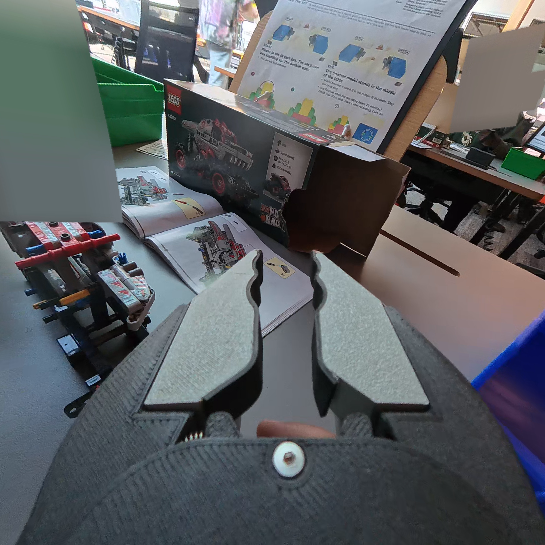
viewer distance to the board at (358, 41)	0.403 meters.
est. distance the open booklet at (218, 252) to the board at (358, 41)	0.388 meters.
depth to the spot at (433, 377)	0.067 meters.
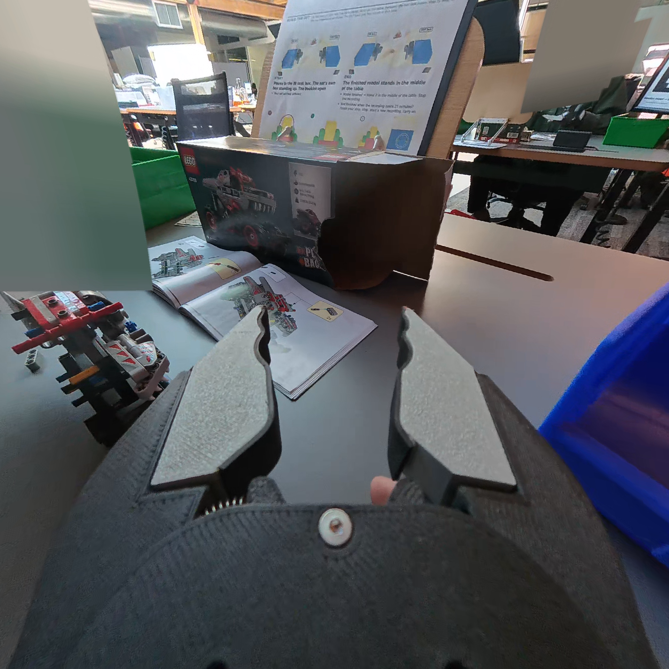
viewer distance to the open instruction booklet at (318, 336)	0.291 meters.
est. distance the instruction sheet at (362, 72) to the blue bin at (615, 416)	0.483 meters.
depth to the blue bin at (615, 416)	0.218 meters.
